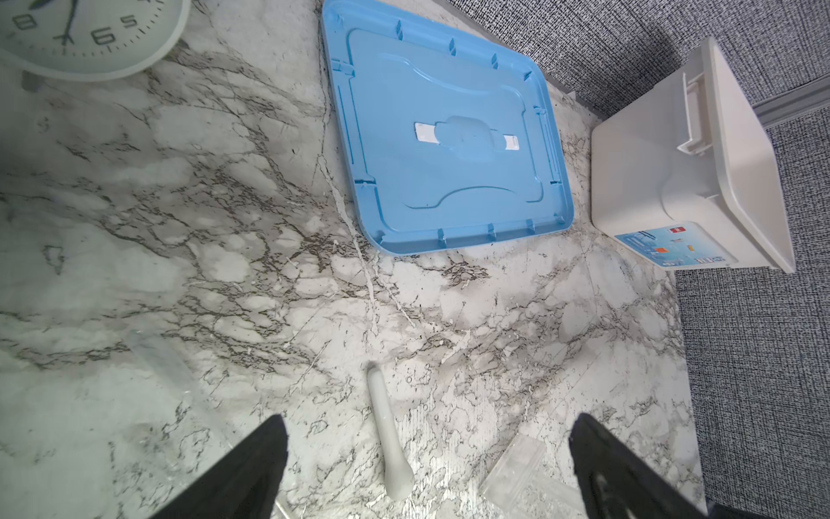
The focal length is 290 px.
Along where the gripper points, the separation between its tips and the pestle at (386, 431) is 9.8 cm.
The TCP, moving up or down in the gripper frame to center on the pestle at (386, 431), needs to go 13.6 cm down.
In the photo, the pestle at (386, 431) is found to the left of the gripper.
